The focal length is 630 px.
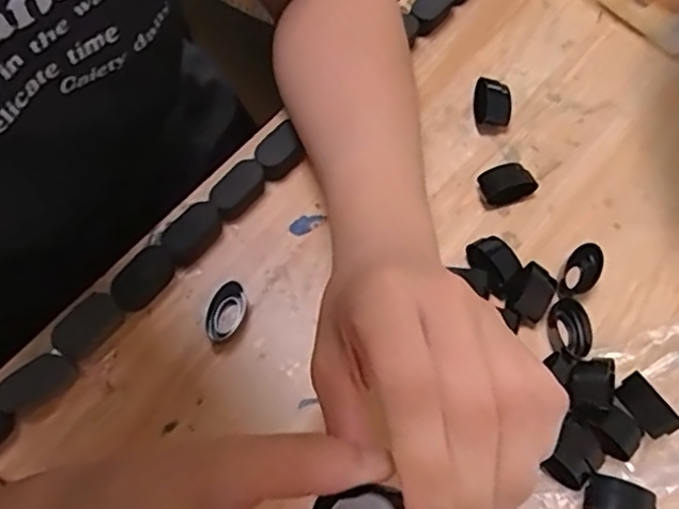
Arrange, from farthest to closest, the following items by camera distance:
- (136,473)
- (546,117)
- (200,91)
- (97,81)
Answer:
1. (200,91)
2. (546,117)
3. (97,81)
4. (136,473)

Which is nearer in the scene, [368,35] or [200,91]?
[368,35]

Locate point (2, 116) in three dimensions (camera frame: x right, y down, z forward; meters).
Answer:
(-0.154, -0.063, 0.286)

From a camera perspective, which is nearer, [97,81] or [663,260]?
[97,81]

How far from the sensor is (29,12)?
0.260 metres

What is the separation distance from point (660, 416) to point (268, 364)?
0.674 ft

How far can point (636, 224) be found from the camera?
1.284 feet

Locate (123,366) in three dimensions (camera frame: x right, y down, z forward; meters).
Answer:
(-0.118, 0.061, 0.341)

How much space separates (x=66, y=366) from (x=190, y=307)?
0.070 metres

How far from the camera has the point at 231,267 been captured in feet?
1.192

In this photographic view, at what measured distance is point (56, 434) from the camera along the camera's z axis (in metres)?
0.325

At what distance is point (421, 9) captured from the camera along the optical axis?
0.418 meters

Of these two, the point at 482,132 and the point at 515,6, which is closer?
the point at 482,132

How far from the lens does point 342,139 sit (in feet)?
1.025

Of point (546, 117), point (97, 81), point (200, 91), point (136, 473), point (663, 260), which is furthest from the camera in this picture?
point (200, 91)

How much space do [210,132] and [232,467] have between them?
1.258 ft

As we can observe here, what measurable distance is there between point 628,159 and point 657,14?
0.340ft

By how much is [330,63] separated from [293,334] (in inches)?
5.87

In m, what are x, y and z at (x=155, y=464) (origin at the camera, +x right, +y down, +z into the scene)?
(-0.057, 0.065, 0.193)

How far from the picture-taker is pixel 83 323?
0.333 meters

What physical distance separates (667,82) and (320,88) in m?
0.262

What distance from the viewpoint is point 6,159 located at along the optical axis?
0.309 m

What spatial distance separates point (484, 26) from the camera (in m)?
0.442
